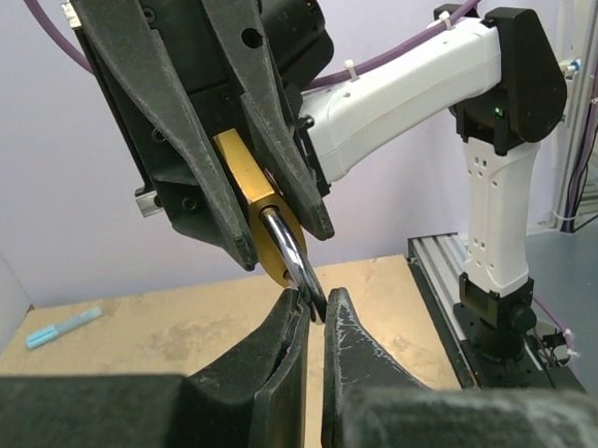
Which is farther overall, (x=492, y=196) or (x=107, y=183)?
(x=107, y=183)

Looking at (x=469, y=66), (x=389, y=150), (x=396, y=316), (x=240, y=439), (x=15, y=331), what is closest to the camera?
(x=240, y=439)

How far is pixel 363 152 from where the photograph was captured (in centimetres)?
33.0

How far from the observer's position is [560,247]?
77.1cm

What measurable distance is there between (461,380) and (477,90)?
402mm

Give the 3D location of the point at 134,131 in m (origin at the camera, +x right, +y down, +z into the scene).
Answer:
(-0.063, -0.036, 0.178)

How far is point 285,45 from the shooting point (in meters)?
0.270

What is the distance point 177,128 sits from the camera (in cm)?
14.8

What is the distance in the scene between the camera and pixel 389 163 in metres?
0.772

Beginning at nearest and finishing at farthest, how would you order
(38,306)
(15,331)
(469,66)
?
(469,66)
(15,331)
(38,306)

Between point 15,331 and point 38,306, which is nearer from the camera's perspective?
point 15,331

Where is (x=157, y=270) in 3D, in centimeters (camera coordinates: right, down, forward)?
(-26.3, 8.7, 85.8)

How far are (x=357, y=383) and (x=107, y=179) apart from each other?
0.804m

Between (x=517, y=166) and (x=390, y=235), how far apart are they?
17.67 inches

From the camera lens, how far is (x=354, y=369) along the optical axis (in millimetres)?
79

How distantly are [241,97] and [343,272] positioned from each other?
68.9 centimetres

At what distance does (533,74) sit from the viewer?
13.96 inches

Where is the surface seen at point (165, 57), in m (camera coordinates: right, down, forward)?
(-0.047, -0.059, 0.161)

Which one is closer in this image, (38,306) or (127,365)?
(127,365)

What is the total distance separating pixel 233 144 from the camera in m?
0.154

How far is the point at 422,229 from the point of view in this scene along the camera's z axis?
85.4 cm

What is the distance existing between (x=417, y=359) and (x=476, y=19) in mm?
459

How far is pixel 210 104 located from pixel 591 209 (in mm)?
919
